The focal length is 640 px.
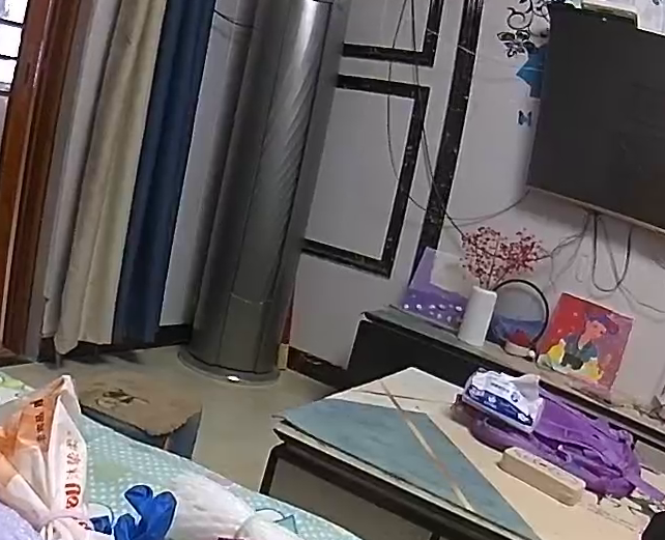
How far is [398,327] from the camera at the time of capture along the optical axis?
7.046ft

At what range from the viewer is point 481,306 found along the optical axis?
7.317 ft

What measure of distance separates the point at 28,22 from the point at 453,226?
1763 mm

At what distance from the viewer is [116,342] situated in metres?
2.30

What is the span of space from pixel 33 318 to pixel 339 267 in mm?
1280

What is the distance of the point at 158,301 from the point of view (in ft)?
7.81

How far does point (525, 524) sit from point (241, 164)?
1964 mm

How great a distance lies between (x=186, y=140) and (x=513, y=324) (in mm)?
1390

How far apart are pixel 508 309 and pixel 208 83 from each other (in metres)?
1.47

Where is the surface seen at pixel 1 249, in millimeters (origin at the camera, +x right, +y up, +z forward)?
(-1173, 107, 2083)

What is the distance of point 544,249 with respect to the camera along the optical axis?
7.737ft

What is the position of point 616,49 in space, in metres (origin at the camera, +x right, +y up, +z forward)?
(1.111, 0.860, 2.162)

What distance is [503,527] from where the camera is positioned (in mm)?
849

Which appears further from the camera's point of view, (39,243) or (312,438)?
(39,243)

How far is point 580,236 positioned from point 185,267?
1603 mm

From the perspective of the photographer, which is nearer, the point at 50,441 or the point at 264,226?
the point at 50,441

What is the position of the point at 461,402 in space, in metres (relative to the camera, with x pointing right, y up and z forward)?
(0.289, -0.276, 1.363)

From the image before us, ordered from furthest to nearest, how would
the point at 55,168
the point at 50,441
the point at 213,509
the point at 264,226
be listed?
the point at 264,226, the point at 55,168, the point at 213,509, the point at 50,441

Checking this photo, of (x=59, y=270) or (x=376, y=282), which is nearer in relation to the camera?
(x=59, y=270)

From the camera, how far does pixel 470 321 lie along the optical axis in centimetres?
223.7

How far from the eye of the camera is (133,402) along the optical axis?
1.42m

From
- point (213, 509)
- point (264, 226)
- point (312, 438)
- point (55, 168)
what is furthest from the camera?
point (264, 226)

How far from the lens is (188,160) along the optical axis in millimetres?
2411
